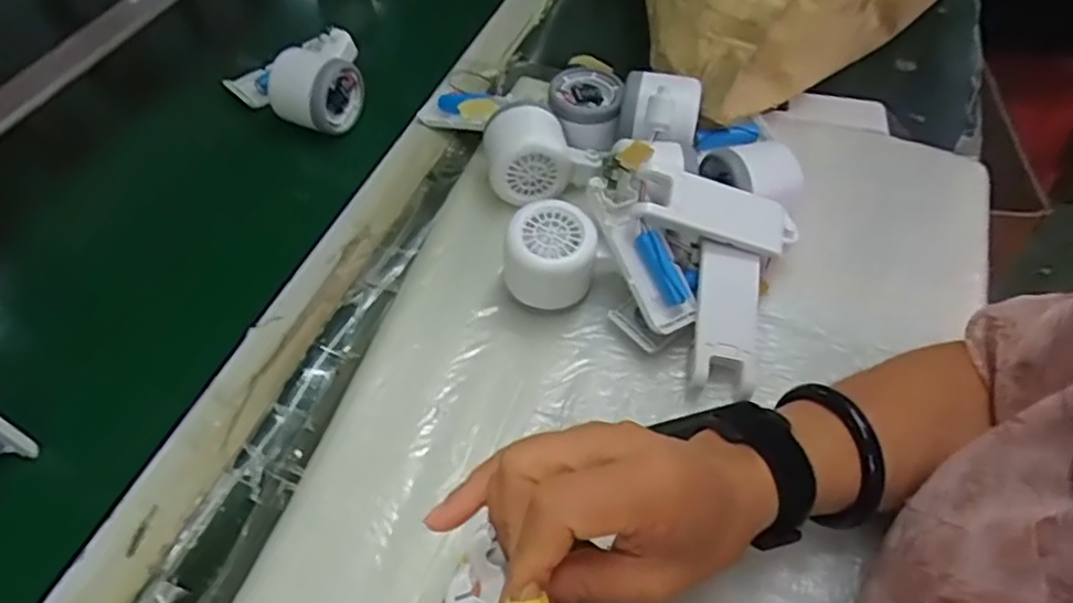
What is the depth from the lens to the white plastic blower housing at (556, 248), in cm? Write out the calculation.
Edges: (550, 199), (550, 311)
Real size parallel to the image plane ≈ 7.2 cm
Size in the image = 311 - 199 = 112 px
Focal length ≈ 680 px
Depth = focal length × real size / size in the image = 680 × 7.2 / 112 = 43.7 cm
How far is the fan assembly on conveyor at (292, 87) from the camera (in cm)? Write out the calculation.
Edges: (222, 82), (364, 83)
Real size parallel to the image plane ≈ 11.7 cm
Size in the image = √((364 - 222)² + (83 - 82)²) = 142 px
Depth = focal length × real size / size in the image = 680 × 11.7 / 142 = 56.0 cm
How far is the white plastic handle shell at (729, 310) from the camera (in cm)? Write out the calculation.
Edges: (744, 251), (735, 399)
Real size parallel to the image plane ≈ 9.2 cm
Size in the image = √((744 - 735)² + (399 - 251)²) = 148 px
Depth = focal length × real size / size in the image = 680 × 9.2 / 148 = 42.3 cm
